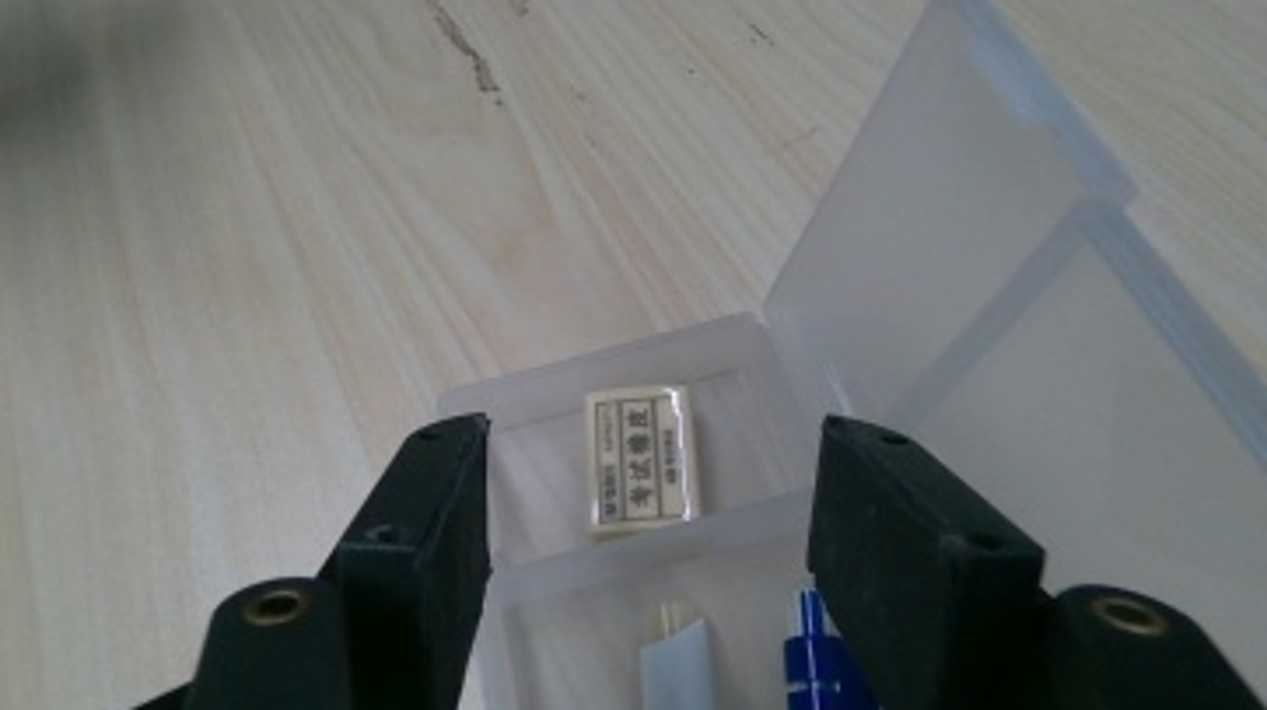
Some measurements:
- the small white eraser width across: 2.2 cm
- the blue pen depth value: 13.3 cm
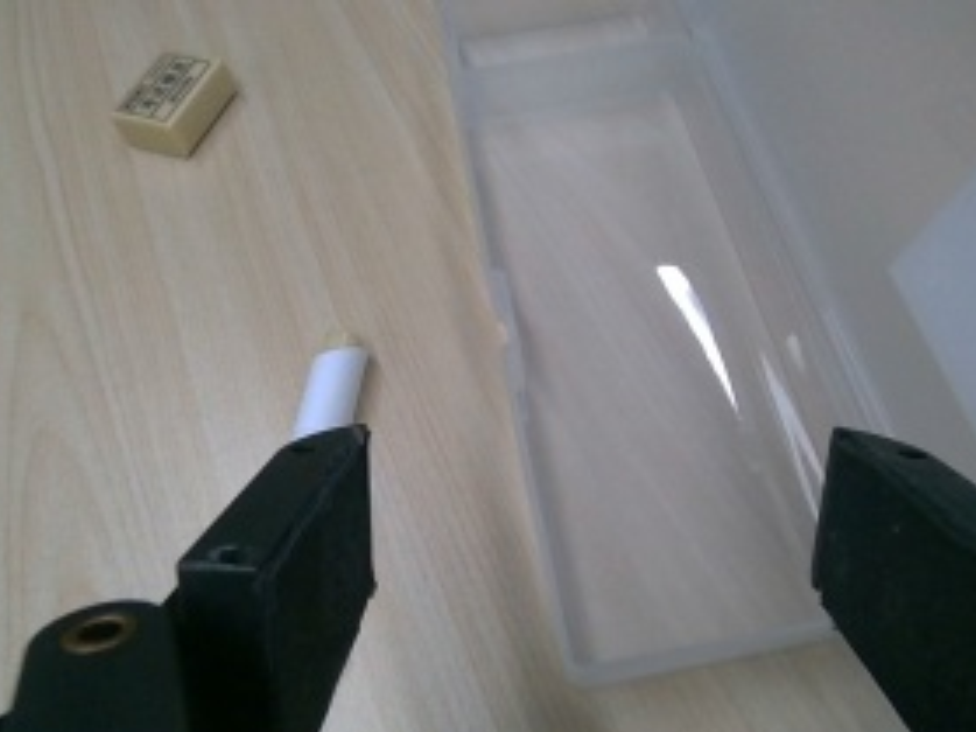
- the small beige block width across: 2.5 cm
- the box depth value: 17.1 cm
